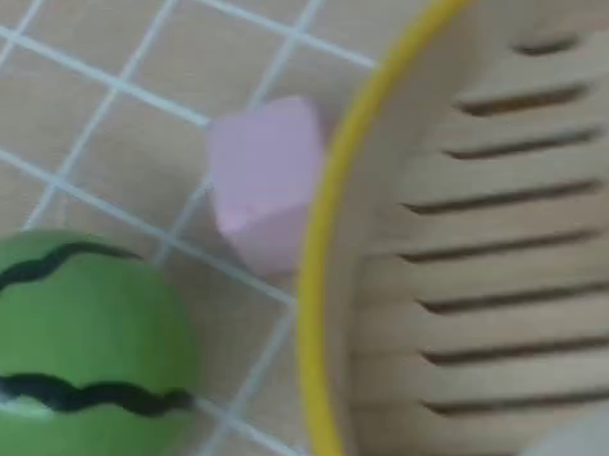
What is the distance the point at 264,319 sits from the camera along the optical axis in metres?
0.326

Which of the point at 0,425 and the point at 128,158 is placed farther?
the point at 128,158

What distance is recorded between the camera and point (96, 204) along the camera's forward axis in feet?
1.172

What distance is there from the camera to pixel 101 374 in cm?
27.9

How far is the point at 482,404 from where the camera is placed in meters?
0.288

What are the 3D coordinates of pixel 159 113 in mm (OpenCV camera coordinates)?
(-45, -35, 363)

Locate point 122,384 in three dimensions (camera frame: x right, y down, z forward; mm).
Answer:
(-45, 39, 282)

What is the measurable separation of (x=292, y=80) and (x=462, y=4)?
0.064m

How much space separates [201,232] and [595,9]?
0.126 metres

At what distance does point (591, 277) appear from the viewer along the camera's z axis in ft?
0.972

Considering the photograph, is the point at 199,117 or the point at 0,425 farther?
the point at 199,117

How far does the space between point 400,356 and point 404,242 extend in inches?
1.30

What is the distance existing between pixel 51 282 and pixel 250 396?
0.220ft

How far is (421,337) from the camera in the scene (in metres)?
0.298

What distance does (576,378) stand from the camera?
281 mm

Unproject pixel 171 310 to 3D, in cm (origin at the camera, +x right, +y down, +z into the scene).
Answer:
(-3.6, 2.2, 30.8)

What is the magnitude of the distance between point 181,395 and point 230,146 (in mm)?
72

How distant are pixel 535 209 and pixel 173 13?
137 mm

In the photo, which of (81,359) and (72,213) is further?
(72,213)

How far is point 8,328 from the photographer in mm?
276

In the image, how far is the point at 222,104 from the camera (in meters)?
0.359
